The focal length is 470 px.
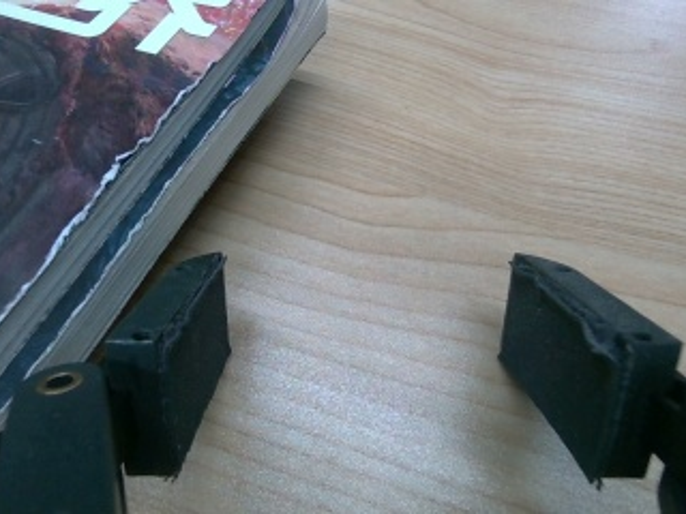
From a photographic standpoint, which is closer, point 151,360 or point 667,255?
point 151,360

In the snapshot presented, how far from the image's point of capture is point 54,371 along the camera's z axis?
0.202ft

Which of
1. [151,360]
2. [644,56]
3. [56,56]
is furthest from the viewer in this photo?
[644,56]

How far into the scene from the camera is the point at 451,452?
9.6 centimetres

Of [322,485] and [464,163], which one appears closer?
[322,485]

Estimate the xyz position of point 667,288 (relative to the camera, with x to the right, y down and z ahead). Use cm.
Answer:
(8.0, 0.8, 11.7)

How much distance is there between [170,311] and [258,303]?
0.140 ft

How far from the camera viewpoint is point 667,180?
0.13m

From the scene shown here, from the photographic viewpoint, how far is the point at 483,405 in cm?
10.1

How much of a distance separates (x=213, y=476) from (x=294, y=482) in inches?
0.65

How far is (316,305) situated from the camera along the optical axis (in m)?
0.11

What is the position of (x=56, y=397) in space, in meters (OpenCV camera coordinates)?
(-0.036, 0.018, 0.057)

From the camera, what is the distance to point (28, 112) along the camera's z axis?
0.309ft

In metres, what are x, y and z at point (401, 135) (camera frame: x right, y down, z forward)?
(0.018, -0.036, 0.140)

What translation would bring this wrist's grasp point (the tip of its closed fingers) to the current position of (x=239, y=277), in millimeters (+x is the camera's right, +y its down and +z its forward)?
(-31, -1, 2)

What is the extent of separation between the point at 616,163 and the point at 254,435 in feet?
0.41

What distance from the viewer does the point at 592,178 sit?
133 mm

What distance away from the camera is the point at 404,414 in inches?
3.92

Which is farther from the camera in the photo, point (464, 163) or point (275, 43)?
point (464, 163)

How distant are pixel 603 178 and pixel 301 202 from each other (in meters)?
0.09

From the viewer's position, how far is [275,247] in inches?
4.70

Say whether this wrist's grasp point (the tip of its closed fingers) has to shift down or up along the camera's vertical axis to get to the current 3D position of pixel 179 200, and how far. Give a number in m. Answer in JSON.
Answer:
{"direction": "up", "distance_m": 0.019}

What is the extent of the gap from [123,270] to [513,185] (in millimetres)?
102

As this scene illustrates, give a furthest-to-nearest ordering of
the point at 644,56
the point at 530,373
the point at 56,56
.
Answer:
the point at 644,56 → the point at 56,56 → the point at 530,373

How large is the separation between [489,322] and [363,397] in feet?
0.12

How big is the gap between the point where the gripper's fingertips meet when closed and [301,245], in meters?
0.02

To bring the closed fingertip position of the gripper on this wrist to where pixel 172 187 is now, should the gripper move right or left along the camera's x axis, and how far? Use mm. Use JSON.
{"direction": "left", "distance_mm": 40}
